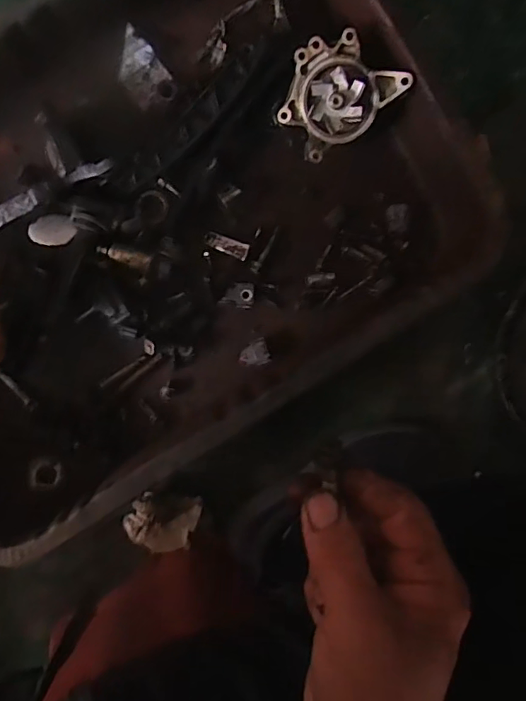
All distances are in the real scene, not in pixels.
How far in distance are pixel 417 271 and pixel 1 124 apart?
0.472 metres

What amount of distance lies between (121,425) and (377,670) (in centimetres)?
43.7

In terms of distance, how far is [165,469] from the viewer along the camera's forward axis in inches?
19.58

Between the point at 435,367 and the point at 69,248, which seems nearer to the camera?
the point at 69,248

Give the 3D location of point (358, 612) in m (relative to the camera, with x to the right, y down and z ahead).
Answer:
(0.039, 0.106, 0.209)

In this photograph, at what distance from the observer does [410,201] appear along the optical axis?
1.869 ft

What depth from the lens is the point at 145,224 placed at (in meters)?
0.567

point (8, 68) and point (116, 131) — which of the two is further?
point (116, 131)

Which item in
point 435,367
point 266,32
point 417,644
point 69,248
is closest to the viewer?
point 417,644

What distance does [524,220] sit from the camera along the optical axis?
0.594 meters

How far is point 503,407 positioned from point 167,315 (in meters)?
0.402

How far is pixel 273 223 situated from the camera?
578 mm

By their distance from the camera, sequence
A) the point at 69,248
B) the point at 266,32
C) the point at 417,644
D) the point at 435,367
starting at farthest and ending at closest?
the point at 435,367, the point at 69,248, the point at 266,32, the point at 417,644

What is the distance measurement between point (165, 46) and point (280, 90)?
13.7 centimetres

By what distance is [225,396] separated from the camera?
57.3 centimetres

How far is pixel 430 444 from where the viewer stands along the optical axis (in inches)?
24.39

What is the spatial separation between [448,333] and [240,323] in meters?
0.237

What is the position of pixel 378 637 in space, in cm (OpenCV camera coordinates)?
(4.6, 11.3, 20.5)

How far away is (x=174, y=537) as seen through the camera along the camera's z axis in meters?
0.568

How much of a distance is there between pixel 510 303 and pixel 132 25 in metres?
0.507

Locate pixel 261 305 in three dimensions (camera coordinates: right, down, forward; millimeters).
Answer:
(-1, -50, 582)

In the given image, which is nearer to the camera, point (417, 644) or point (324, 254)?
point (417, 644)

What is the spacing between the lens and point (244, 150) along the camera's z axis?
564mm
